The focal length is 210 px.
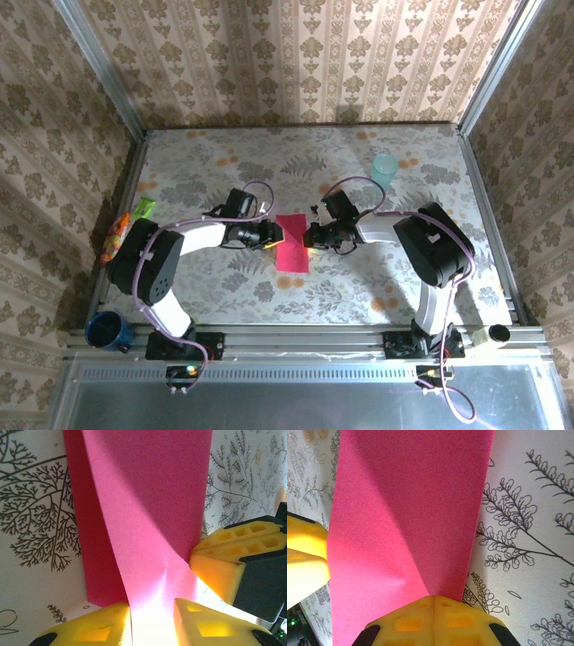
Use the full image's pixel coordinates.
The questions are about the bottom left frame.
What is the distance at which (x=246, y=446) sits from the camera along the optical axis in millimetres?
177

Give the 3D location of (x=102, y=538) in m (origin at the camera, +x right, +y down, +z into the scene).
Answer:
(-0.019, 0.000, 0.098)

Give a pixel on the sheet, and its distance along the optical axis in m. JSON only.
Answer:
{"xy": [148, 486], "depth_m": 0.109}

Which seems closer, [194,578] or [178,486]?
[178,486]

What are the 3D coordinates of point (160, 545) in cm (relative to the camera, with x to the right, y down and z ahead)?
(1.0, 0.4, 12.6)

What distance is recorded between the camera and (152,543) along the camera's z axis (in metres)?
0.12

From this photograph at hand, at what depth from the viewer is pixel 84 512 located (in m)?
0.09

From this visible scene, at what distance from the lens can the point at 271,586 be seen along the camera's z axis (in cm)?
12.1

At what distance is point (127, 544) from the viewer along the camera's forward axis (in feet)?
0.36

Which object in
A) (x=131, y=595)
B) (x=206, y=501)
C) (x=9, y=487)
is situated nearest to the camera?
(x=9, y=487)

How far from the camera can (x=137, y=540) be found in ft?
0.37

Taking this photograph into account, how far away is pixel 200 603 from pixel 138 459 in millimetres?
137

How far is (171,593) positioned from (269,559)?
0.07 m

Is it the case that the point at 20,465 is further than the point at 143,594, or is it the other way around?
the point at 143,594

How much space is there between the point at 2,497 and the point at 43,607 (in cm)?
4.7

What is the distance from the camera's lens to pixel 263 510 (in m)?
0.24

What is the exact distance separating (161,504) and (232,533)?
0.211 feet

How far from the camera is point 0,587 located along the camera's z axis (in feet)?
0.25
